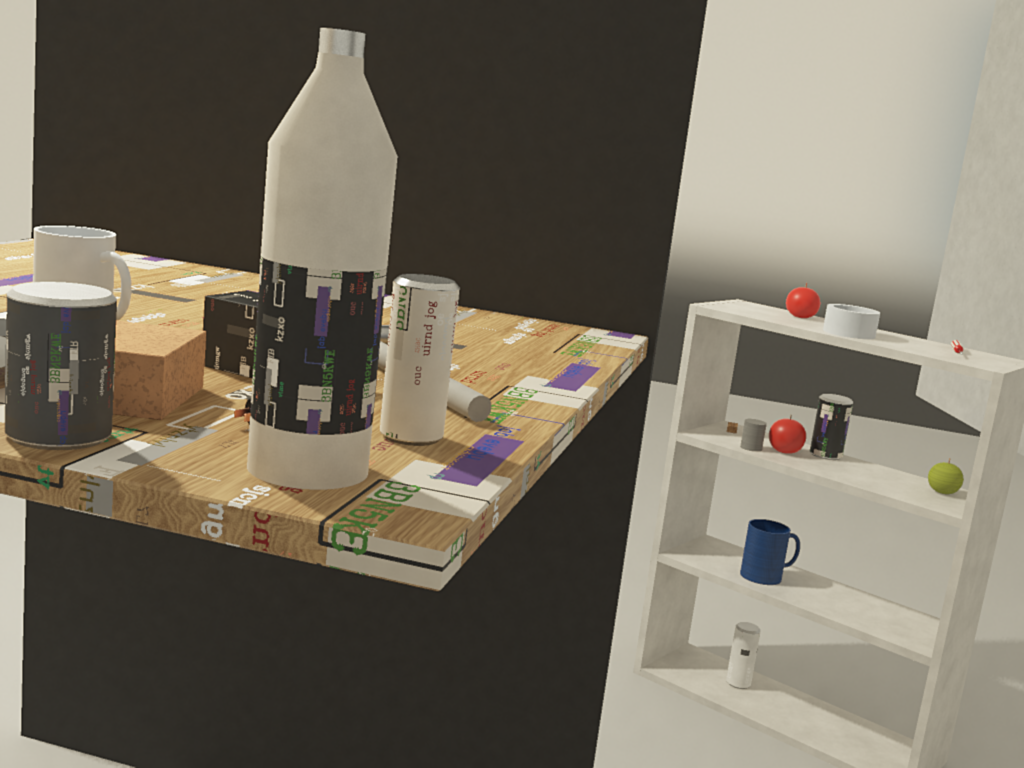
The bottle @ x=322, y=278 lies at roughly 76.2 cm from the camera.
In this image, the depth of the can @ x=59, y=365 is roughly 79.6 cm.
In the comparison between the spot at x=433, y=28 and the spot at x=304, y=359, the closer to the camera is the spot at x=304, y=359.
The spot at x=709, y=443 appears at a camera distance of 229.7 cm.
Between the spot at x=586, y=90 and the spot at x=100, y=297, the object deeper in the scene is the spot at x=586, y=90.
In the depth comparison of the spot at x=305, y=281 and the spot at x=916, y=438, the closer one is the spot at x=305, y=281.
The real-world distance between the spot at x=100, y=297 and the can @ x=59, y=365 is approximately 5.6 cm.
